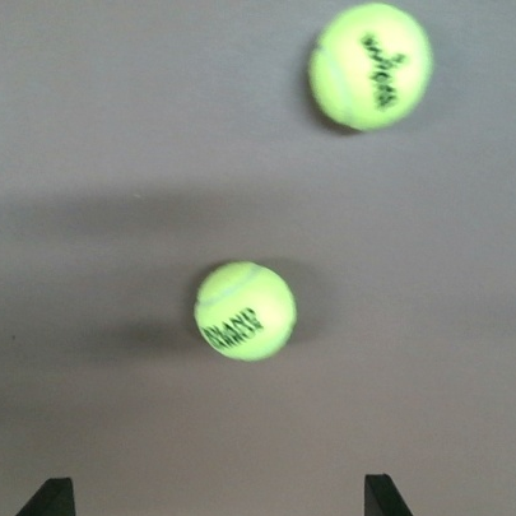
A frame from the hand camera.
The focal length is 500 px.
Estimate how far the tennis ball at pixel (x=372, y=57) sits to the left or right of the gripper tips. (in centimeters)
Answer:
7.7 right
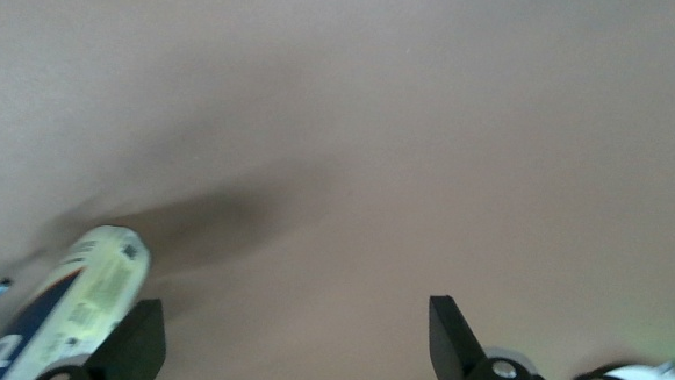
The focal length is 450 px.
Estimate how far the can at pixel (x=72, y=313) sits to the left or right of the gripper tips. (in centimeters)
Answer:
17.6 left
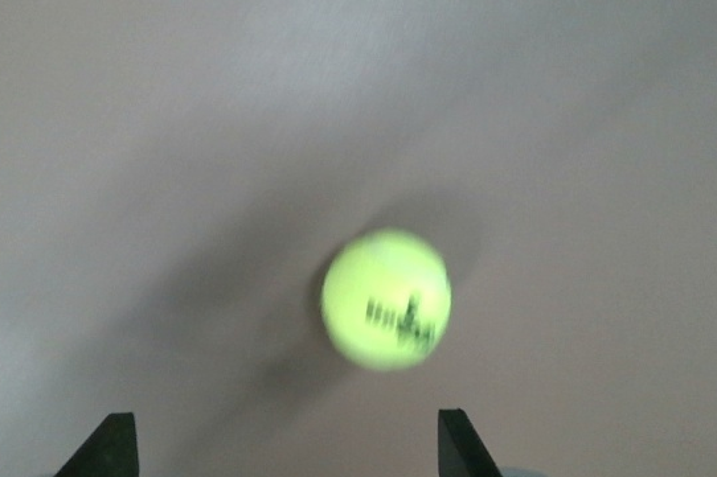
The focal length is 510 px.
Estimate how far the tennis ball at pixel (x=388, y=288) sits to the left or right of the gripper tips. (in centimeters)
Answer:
4.4 right
